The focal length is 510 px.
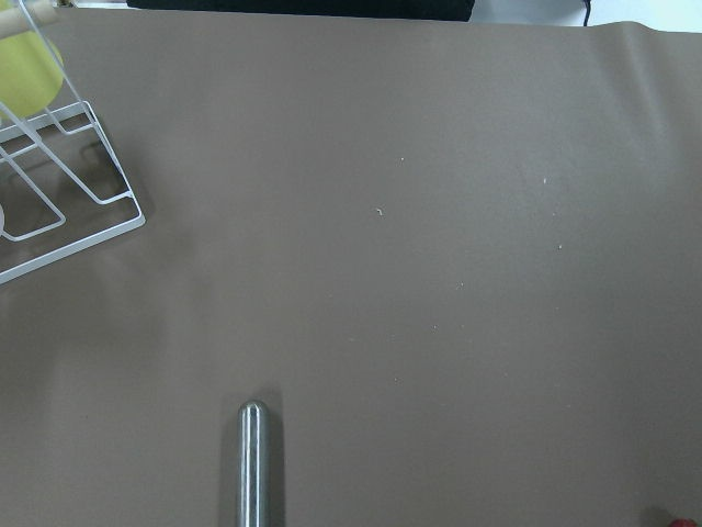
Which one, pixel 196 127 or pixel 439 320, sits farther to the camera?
pixel 196 127

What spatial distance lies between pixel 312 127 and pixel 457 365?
0.866 feet

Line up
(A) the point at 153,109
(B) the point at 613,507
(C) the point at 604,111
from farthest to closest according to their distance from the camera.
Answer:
(C) the point at 604,111
(A) the point at 153,109
(B) the point at 613,507

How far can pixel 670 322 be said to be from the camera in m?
0.483

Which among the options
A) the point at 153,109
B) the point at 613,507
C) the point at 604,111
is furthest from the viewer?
the point at 604,111

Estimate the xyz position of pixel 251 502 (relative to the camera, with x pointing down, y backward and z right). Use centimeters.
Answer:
(17.3, -37.3, -7.3)

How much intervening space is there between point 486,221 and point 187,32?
1.172 ft

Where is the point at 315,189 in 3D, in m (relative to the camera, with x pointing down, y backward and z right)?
(-0.072, -0.479, -0.034)

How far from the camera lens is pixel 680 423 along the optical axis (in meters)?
0.450

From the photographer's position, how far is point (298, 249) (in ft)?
1.499

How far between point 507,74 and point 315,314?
0.344m

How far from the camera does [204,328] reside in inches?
16.60

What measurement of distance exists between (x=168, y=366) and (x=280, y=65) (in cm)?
31.6

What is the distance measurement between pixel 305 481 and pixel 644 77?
568 mm

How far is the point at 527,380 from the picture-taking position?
1.457ft

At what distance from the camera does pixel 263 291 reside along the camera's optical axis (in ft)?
1.442

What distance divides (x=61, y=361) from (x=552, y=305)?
1.378ft

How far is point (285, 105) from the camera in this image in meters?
0.506

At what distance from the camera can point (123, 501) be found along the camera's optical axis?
371 millimetres

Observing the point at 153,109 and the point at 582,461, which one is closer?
the point at 582,461

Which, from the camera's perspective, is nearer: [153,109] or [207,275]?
[207,275]

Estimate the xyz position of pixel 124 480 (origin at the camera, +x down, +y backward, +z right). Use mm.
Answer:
(158, -376, -168)

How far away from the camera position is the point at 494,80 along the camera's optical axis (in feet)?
1.814
